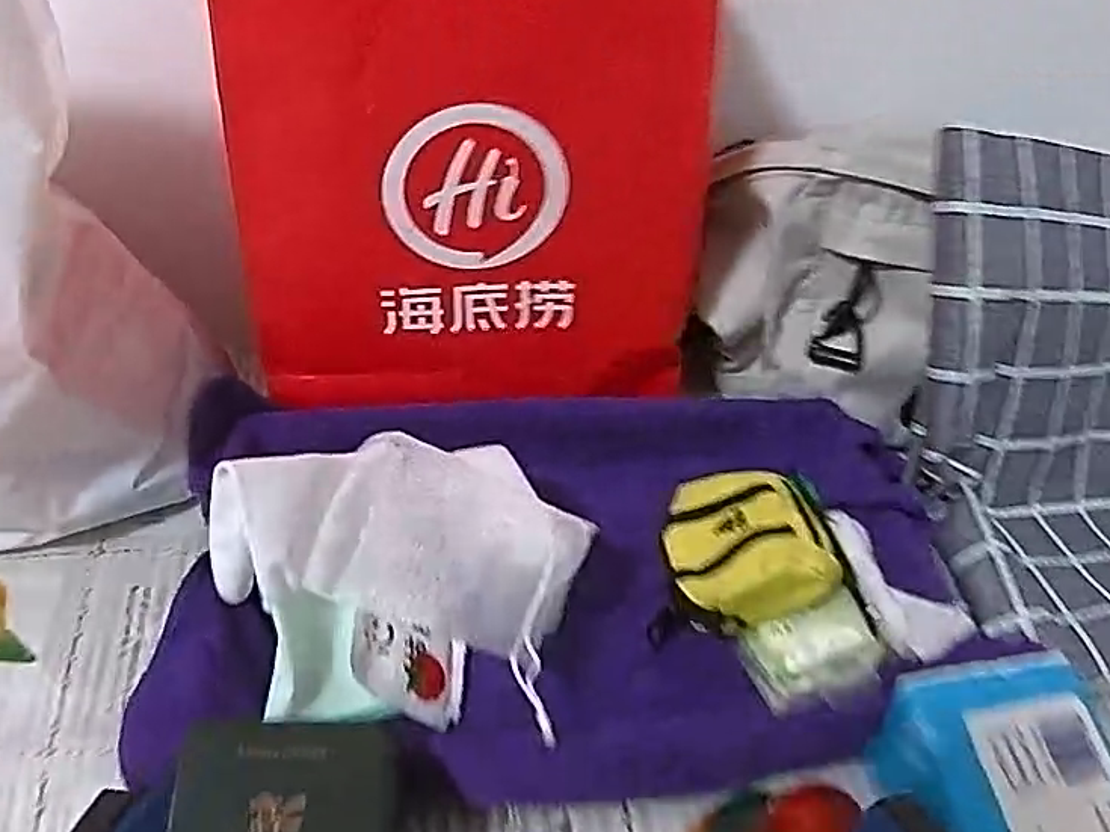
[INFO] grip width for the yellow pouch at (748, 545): 7.5cm.
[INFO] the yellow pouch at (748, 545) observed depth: 39.9cm.
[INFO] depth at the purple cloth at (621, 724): 35.3cm.
